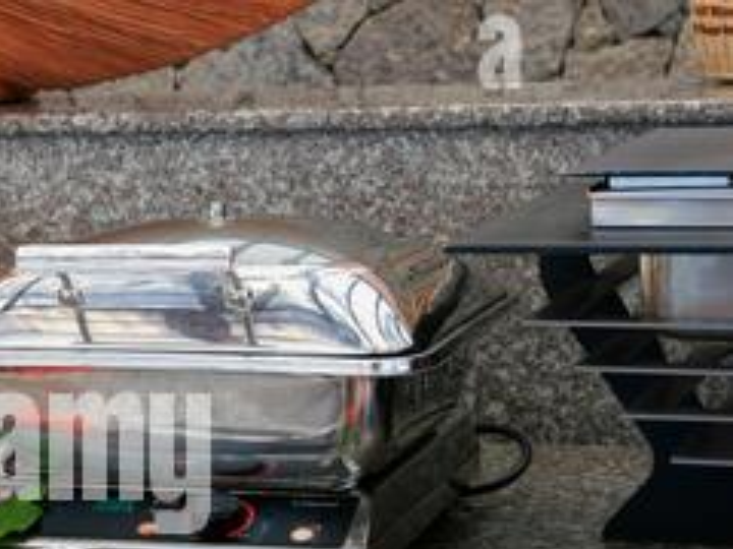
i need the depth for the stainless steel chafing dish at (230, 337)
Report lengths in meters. Its depth is about 3.13 m.
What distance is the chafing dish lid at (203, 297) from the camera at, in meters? That's 3.14 m.
